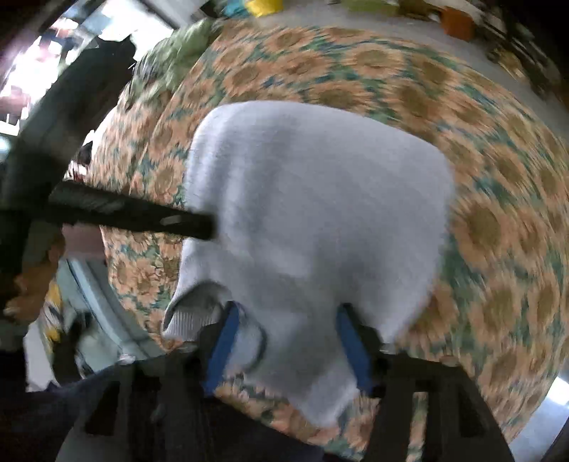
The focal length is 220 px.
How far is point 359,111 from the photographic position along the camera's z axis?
0.195 meters

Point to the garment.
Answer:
(313, 213)

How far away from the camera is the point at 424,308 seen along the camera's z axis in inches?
6.46

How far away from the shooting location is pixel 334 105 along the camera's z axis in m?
0.205

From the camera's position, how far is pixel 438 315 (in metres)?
0.159

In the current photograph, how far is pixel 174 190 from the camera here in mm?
279
